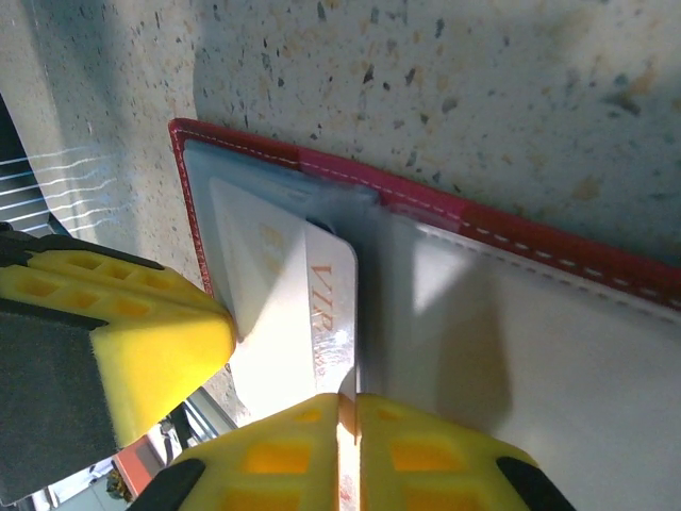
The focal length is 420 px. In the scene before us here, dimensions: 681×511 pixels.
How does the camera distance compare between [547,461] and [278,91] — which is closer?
[547,461]

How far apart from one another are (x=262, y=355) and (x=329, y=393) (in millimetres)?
42

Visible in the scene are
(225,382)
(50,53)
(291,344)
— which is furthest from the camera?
(50,53)

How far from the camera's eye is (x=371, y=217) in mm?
74

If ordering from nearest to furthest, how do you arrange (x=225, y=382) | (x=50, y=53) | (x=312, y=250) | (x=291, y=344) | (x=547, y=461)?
(x=547, y=461), (x=312, y=250), (x=291, y=344), (x=225, y=382), (x=50, y=53)

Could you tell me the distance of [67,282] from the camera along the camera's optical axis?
0.12 metres

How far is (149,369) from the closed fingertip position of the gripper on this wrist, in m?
0.05

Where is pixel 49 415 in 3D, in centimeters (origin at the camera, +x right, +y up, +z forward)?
(-7.3, -3.9, 10.2)

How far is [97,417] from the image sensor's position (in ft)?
0.34

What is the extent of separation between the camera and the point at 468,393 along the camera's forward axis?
72mm

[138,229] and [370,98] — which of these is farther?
[138,229]

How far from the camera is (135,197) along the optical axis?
205mm

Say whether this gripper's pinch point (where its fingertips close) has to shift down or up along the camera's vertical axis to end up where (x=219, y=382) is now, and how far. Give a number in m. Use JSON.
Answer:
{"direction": "down", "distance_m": 0.029}

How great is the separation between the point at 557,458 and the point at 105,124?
0.22 metres

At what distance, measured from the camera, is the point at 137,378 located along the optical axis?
0.349ft

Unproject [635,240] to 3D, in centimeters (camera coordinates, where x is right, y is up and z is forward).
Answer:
(3.6, 0.2, 5.0)

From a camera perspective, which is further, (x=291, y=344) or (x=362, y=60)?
(x=291, y=344)

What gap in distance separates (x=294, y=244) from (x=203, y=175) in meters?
0.04

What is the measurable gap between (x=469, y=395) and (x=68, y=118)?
285mm

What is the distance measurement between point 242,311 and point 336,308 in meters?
0.05

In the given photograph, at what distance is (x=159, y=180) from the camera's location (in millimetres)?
169

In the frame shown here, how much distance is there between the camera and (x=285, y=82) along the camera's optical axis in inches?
3.48

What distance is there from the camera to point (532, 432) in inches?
2.51

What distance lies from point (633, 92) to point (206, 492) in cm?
7.1

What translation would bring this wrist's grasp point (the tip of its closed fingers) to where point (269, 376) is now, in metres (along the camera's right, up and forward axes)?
(-0.023, -0.001, 0.034)

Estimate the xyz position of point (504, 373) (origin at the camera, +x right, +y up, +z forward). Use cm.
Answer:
(2.5, -1.8, 6.4)

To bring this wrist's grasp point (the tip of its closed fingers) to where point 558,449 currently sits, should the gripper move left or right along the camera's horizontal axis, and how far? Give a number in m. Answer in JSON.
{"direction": "right", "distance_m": 0.031}
